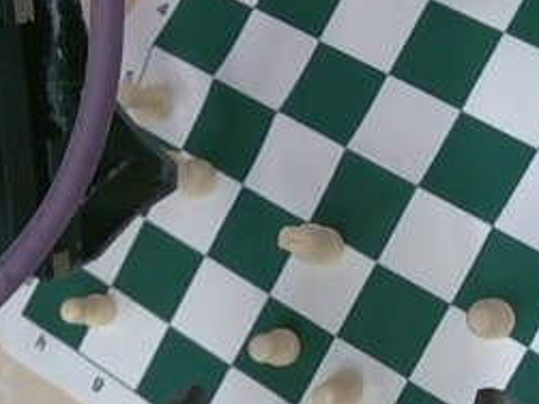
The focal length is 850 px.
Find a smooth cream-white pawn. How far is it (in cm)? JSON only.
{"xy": [97, 308], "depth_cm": 39.3}
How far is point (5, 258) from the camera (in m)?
0.192
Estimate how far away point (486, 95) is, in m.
0.356
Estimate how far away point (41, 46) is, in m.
0.246
